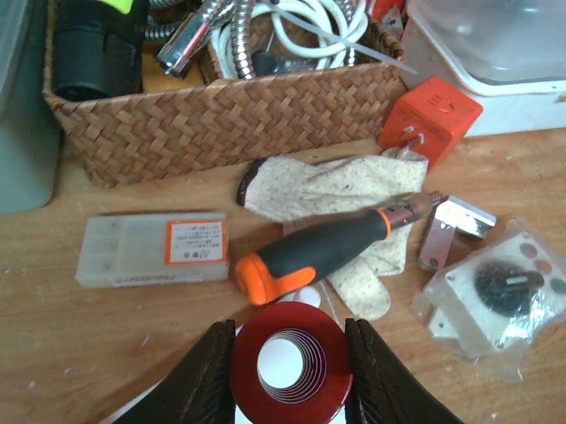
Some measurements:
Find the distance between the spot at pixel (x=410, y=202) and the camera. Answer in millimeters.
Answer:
278 mm
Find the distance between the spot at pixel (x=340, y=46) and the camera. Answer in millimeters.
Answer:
271 mm
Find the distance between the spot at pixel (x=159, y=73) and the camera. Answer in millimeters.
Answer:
262 mm
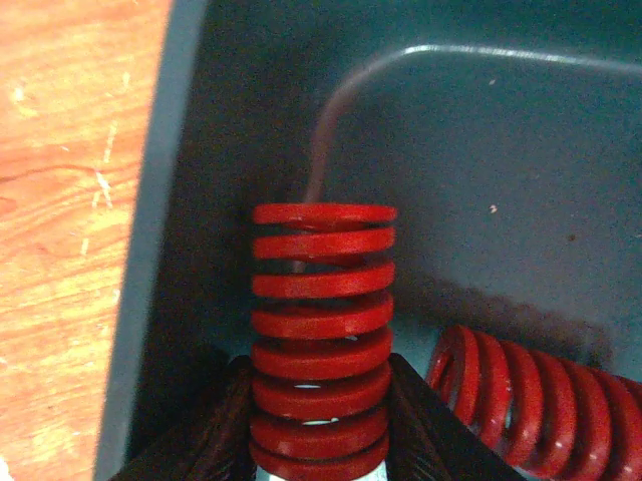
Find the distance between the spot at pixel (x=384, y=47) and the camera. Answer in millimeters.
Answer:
108 mm
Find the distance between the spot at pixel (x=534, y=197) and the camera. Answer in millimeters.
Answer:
110 mm
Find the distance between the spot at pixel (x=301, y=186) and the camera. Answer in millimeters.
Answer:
114 mm
